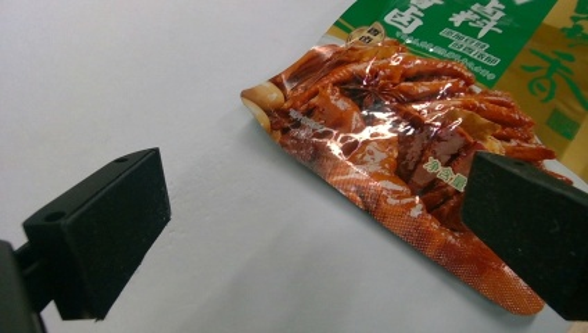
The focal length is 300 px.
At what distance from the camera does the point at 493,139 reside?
14.3 centimetres

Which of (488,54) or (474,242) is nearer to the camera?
(474,242)

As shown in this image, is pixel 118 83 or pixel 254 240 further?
pixel 118 83

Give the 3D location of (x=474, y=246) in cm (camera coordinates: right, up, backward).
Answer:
(7.5, -3.3, -12.5)

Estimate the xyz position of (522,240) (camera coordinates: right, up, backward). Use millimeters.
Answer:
(54, -18, -71)

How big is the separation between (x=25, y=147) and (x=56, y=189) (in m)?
0.046

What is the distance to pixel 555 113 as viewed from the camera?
6.00 inches

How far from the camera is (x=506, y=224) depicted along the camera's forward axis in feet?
0.246

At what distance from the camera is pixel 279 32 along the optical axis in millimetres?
224

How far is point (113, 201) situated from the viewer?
6.7 centimetres

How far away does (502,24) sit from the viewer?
0.181m

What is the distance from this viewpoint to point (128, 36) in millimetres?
242

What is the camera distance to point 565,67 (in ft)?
0.541

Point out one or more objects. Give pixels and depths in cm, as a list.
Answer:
- pouch (408, 139): 14.8 cm

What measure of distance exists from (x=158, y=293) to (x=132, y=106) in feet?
0.410

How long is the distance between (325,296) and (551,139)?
133mm

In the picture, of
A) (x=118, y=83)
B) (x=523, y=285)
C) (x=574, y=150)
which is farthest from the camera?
(x=118, y=83)

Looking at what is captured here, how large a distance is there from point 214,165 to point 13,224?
111 millimetres
